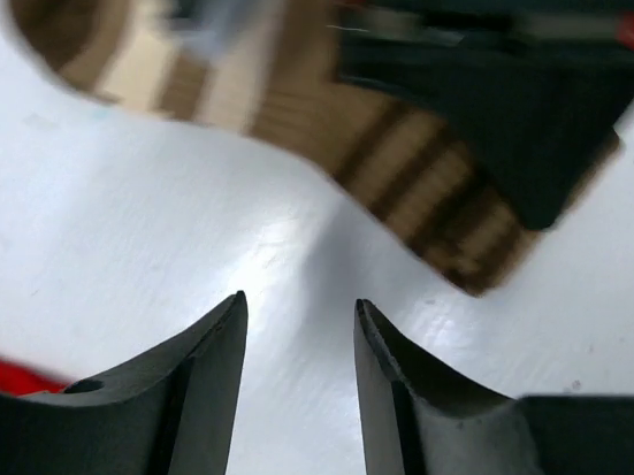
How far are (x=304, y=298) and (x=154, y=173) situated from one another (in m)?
0.097

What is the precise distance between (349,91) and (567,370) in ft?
0.546

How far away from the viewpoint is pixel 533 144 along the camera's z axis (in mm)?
161

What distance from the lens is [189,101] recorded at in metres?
0.211

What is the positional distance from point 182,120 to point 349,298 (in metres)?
0.118

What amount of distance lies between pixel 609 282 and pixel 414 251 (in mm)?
92

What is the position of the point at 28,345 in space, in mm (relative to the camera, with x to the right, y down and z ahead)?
(-155, 58, 237)

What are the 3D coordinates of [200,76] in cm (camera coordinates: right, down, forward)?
(-5.3, -7.3, 20.6)

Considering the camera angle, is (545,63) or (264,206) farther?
(264,206)

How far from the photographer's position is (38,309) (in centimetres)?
23.5

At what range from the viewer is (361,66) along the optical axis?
13.5 cm

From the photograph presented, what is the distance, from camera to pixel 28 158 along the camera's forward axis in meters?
0.231

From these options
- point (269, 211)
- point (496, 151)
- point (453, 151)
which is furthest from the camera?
point (269, 211)

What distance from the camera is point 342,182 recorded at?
0.681 feet

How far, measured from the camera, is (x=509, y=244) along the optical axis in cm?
19.4

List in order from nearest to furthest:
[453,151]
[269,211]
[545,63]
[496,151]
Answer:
[545,63]
[496,151]
[453,151]
[269,211]

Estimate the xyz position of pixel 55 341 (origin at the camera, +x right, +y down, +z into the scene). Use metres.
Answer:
(-0.139, 0.055, 0.236)

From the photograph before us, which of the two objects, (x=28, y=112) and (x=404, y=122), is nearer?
(x=404, y=122)

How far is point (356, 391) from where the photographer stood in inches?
8.76

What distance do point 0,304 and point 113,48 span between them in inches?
5.77

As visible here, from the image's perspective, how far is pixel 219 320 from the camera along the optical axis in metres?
0.117

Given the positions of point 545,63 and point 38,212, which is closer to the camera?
point 545,63

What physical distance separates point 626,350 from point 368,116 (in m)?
0.163
